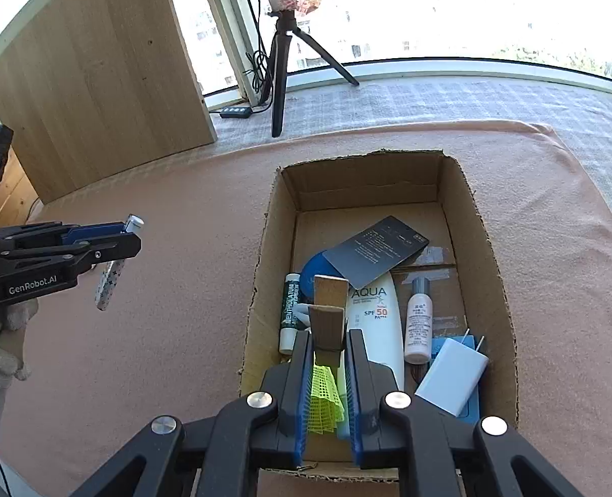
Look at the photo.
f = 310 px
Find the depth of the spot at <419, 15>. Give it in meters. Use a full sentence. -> In camera coordinates, the spot at <419, 15> has a depth of 0.429 meters.
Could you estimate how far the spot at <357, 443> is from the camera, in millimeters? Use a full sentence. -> The depth of the spot at <357, 443> is 63 millimeters.
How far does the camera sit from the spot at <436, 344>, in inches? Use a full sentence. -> The spot at <436, 344> sits 8.4 inches from the camera.
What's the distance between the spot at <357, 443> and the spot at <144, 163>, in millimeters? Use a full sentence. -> Taking depth into account, the spot at <357, 443> and the spot at <144, 163> are 596 millimeters apart.
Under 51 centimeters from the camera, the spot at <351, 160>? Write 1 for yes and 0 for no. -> 1
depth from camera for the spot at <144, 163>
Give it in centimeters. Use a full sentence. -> The spot at <144, 163> is at a depth of 52.2 centimeters.
